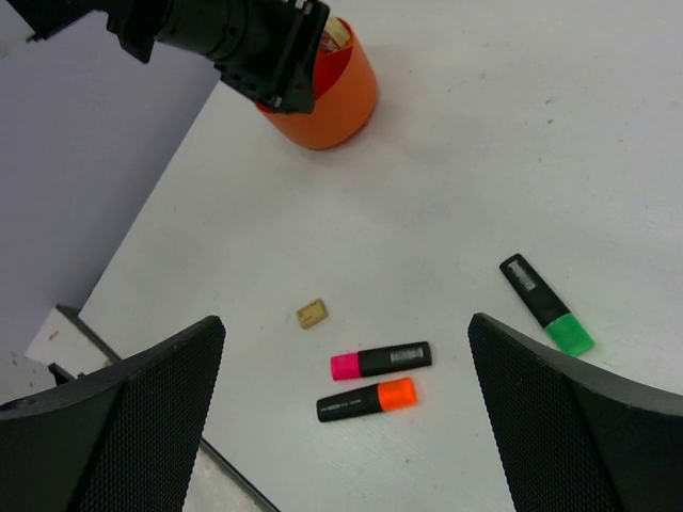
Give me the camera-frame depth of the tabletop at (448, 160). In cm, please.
about 48.1 cm
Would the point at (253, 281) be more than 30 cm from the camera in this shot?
yes
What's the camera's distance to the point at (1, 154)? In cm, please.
about 58.3 cm
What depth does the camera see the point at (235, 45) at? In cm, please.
about 32.4 cm
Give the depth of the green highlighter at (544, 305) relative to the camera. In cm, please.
about 36.9 cm
